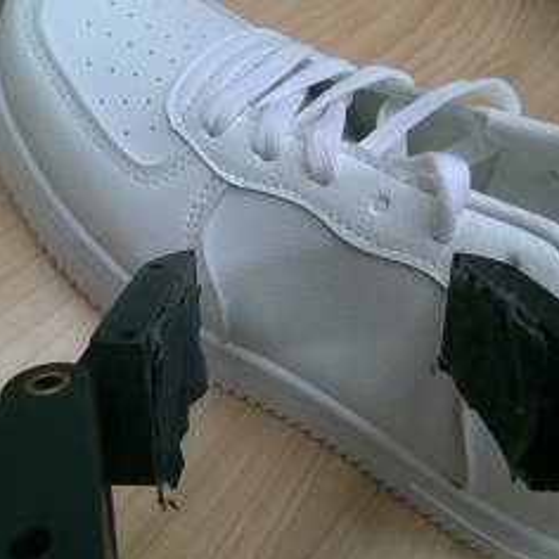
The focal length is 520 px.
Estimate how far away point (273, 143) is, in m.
0.131
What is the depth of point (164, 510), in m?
0.154
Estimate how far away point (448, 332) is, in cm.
10.3
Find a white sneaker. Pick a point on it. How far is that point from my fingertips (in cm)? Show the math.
Where the fingertips would meet: pixel (318, 293), depth ≈ 11.2 cm
White sneaker: pixel (190, 136), depth ≈ 13.8 cm
Forward = object depth − fingertip depth = 13.8 − 11.2 = 2.6 cm
Right of the fingertips ≈ -3.2 cm
Down from the fingertips ≈ -4.2 cm
Total distance = √(forward² + right² + down²) = √(2.6² + (-3.2)² + (-4.2)²) = 5.9 cm
